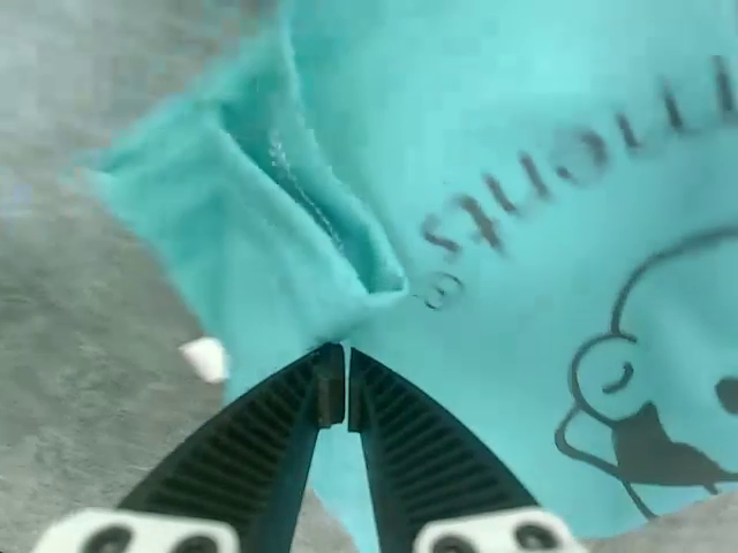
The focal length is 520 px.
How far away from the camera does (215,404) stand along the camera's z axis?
19.5 centimetres

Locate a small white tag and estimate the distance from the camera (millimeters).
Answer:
(205, 361), 185 millimeters

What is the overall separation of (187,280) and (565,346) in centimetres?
11.1

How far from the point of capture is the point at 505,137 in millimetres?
131

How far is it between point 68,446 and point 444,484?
0.577 feet

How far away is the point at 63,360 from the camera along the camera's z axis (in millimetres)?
183

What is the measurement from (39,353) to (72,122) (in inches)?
3.26

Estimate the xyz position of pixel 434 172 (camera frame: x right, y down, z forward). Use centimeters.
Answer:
(1.8, -2.6, 13.4)

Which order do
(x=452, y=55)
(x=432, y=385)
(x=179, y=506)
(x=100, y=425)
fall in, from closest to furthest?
(x=179, y=506) → (x=452, y=55) → (x=432, y=385) → (x=100, y=425)

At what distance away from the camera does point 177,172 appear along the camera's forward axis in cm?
13.7

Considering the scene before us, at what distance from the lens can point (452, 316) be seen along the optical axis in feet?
0.490

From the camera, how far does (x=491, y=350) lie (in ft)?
0.501

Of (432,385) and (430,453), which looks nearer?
(430,453)

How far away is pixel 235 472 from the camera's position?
0.292 ft

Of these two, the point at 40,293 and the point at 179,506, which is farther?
the point at 40,293

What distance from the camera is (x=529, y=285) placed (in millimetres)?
145

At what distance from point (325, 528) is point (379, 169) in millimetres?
168

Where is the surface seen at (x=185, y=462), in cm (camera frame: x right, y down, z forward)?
(-3.0, 3.2, 8.9)
